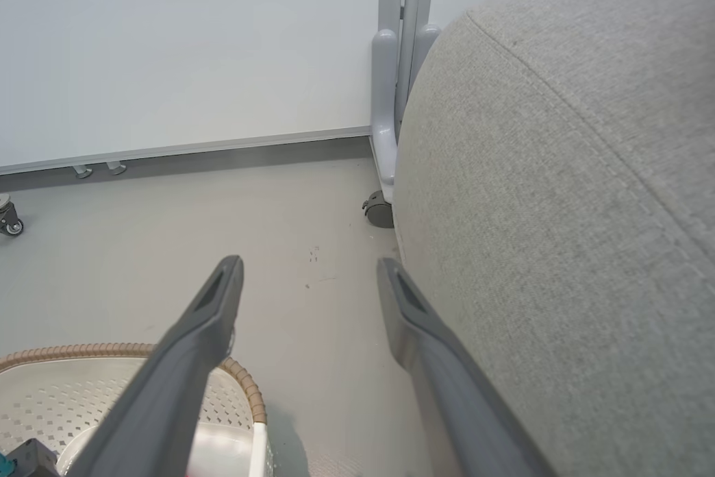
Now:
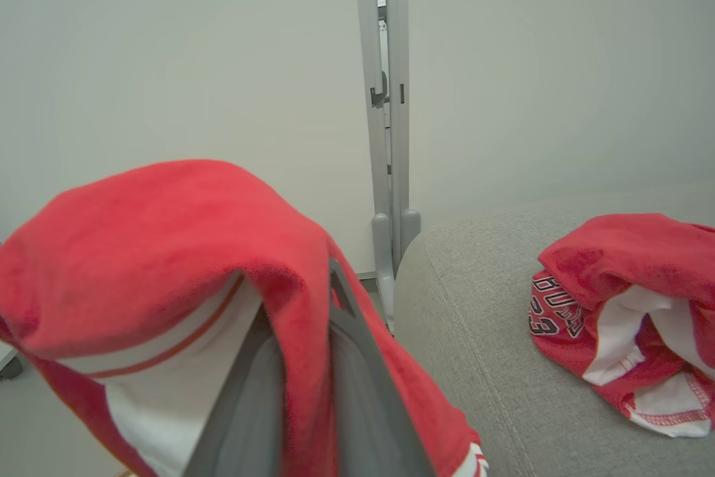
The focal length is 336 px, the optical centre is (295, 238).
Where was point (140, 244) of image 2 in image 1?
out of view
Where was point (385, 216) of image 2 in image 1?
[392, 34]
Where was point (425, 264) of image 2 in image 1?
[476, 40]
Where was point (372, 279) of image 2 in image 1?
[365, 137]
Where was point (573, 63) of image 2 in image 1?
out of view
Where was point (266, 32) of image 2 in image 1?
out of view
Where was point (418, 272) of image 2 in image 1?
[460, 59]
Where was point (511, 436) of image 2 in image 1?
out of view
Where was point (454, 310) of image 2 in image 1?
[551, 88]
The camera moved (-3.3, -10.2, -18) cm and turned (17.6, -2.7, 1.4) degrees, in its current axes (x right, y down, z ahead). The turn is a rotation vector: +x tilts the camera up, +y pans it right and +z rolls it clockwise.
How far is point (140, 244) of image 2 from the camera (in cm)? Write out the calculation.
In image 1: out of view, so can't triangulate
Depth by eye ≈ 8.3 cm
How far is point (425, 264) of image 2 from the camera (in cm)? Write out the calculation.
In image 1: (476, 40)
Lens distortion: small
Corrected for the turn = (476, 40) rotated by (-17.6, 2.7, -1.4) degrees = (470, 154)
Parallax in y = 154 - 264 = -110 px
Pixels from centre = 154 - 238 = -84 px
Depth = (focal length × move down - pixels from centre × move ahead) / parallax = (336 × (-10.2) - (-84) × (-18)) / (-110) = (-3427.2 - 1512) / (-110) = -4939.2 / (-110) = 44.9 cm
